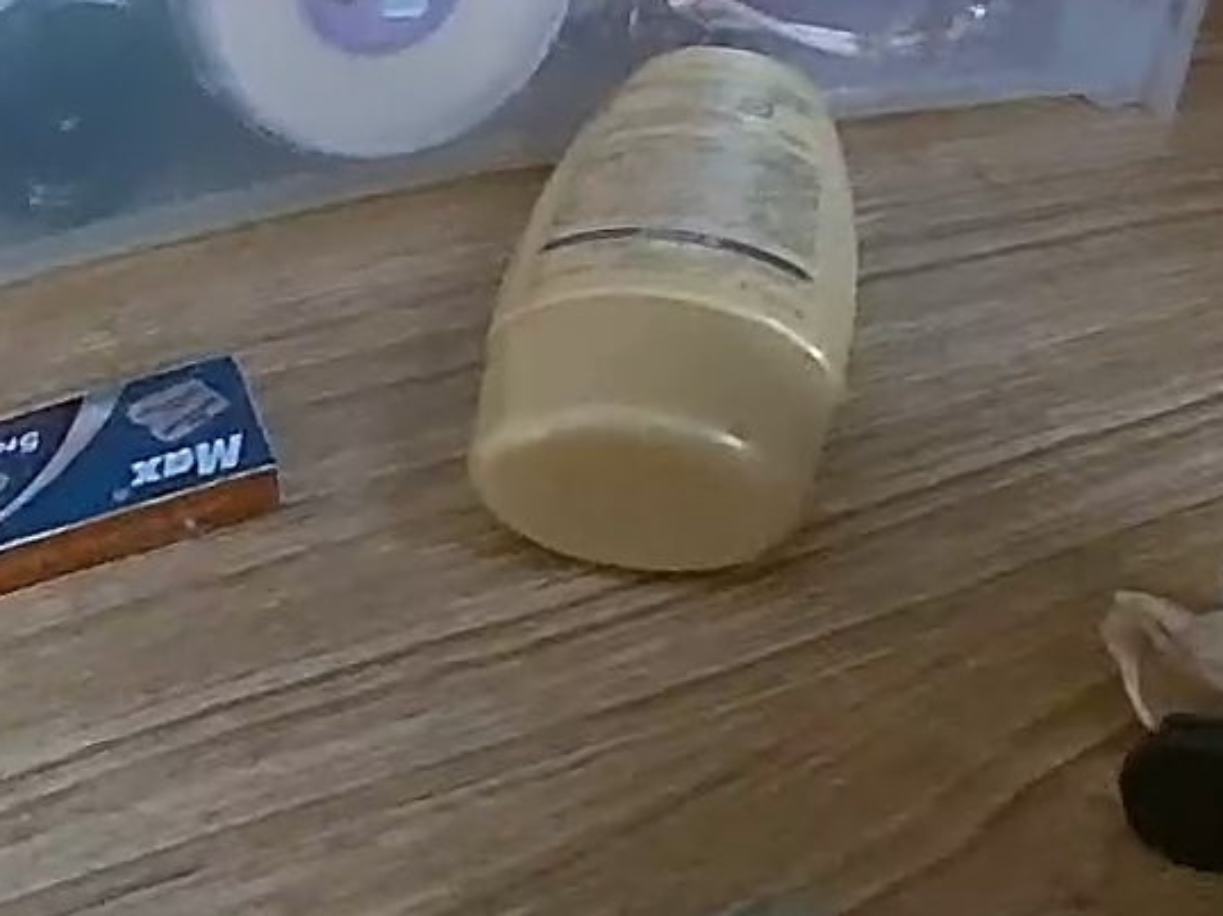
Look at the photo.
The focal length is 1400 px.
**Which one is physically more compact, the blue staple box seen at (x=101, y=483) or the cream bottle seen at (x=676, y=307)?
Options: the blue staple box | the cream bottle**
the blue staple box

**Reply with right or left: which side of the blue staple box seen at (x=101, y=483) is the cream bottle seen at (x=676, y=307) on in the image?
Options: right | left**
right

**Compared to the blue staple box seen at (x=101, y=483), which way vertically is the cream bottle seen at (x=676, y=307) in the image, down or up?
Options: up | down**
up

